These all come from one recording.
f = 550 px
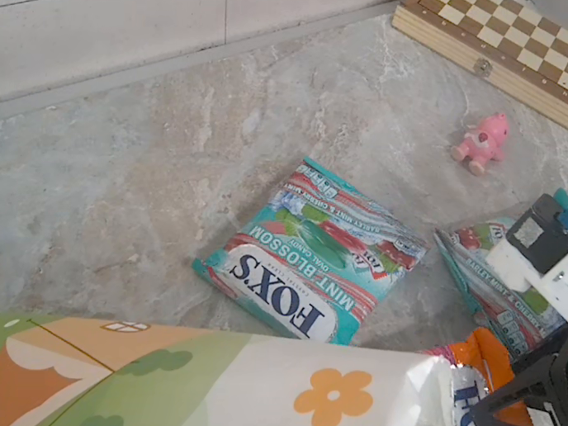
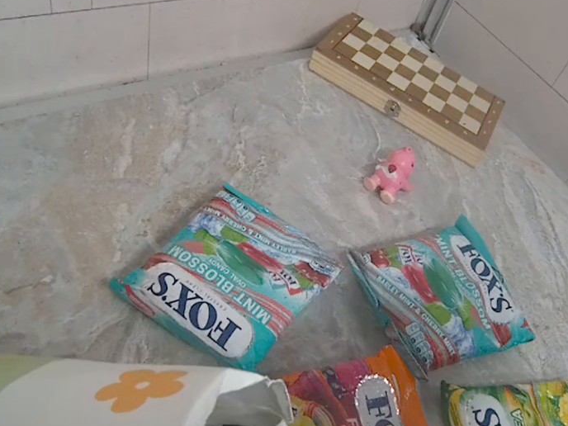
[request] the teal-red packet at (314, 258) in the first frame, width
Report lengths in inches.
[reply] Approximately 4.7 in.
